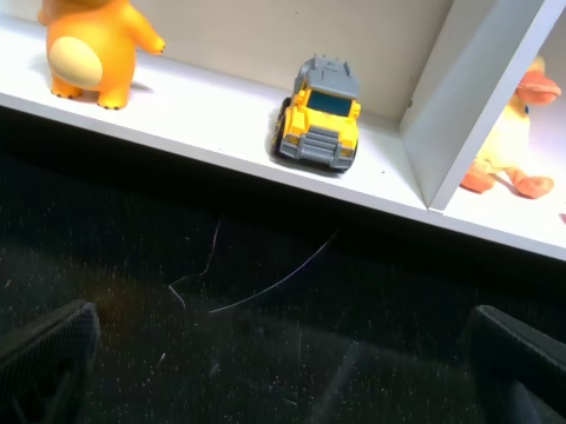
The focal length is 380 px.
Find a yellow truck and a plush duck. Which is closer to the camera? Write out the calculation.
Yellow truck: pixel (317, 125), depth ≈ 27.8 cm
Plush duck: pixel (504, 152), depth ≈ 33.7 cm
Comparison: 27.8 < 33.7
Closer to the camera: yellow truck
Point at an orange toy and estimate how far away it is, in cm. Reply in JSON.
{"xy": [99, 28], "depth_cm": 28.6}
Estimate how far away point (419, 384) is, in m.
0.275
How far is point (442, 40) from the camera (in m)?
0.372
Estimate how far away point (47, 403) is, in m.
0.084
